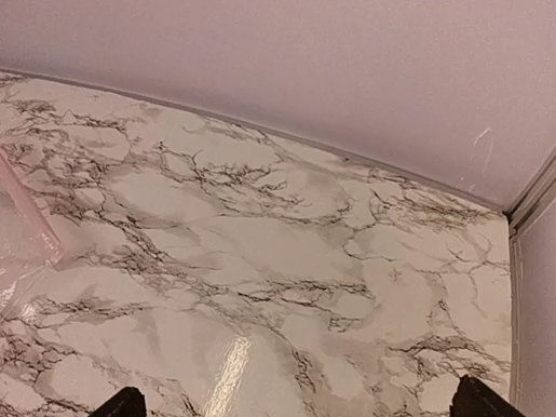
Camera-to-point column 469, row 8 range, in centimetres? -> About 30.9 centimetres from the camera.
How far apart, point to point, are point column 554, row 331 and point column 469, row 8, in centimetres? -> roughly 34.6 centimetres
distance point column 480, row 259 and point column 388, row 84
(Unit: centimetres) -> My estimate is 23.3 centimetres.
Point column 388, row 84 vs point column 211, row 116, which is nearer the lens? -> Point column 388, row 84, it seems.
Ranking point column 480, row 259 and point column 134, row 285 by distance from the camera, which comes out farther? -> Point column 480, row 259, I'd say.
